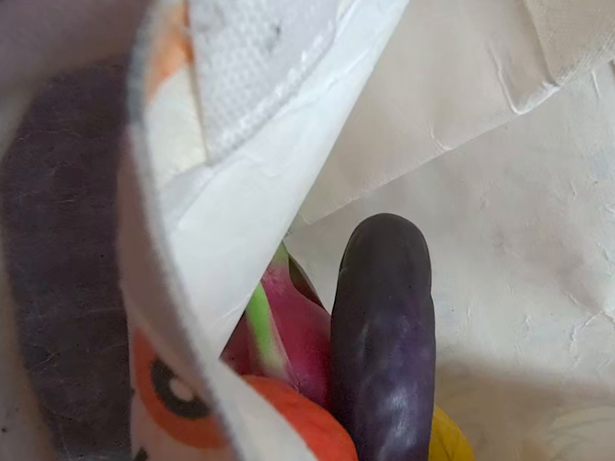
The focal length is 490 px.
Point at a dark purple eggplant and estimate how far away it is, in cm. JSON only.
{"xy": [384, 306], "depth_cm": 21.9}
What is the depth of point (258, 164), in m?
0.096
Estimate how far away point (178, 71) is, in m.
0.061
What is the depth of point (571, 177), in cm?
21.9
